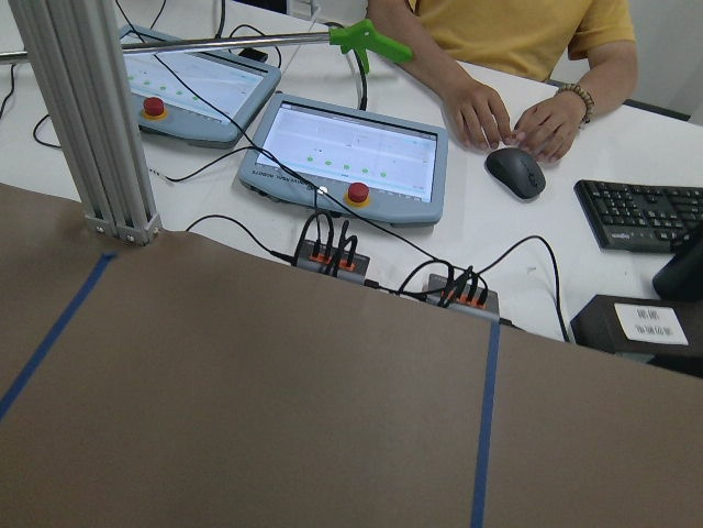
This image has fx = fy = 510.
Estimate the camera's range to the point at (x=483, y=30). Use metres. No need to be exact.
Approx. 1.05 metres.
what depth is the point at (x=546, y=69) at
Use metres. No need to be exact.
Approx. 1.12 metres.
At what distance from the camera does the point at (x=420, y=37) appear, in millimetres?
Approx. 962 millimetres.
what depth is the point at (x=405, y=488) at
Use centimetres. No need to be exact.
Approx. 42 centimetres.
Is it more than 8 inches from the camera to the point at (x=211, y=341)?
Yes.
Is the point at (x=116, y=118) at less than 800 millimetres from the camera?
Yes.
